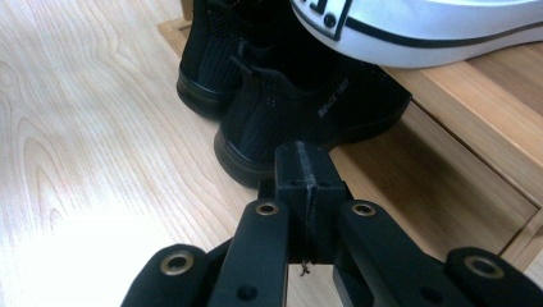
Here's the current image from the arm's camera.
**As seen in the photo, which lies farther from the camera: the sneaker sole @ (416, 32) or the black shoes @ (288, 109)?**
The black shoes.

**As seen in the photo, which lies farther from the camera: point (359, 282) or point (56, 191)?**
Point (56, 191).

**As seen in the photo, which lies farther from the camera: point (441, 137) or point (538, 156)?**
Point (441, 137).

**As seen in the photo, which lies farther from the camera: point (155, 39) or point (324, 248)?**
Point (155, 39).

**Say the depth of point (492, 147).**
~8.8 centimeters.

